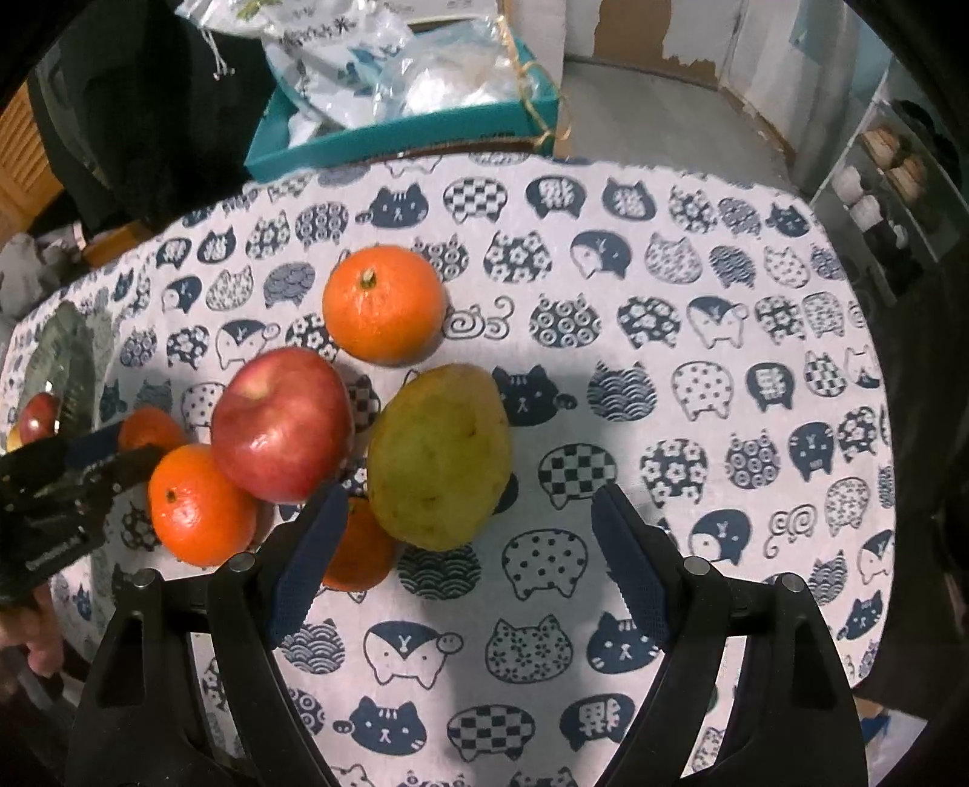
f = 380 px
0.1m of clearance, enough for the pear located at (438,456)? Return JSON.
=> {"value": true}
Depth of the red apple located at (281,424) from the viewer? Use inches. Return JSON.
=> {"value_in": 5.3}
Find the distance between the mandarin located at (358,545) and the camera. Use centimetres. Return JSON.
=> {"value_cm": 14.1}
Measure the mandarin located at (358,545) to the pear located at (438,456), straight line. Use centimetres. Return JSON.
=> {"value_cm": 5.5}
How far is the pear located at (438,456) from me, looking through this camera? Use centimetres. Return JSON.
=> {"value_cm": 12.9}
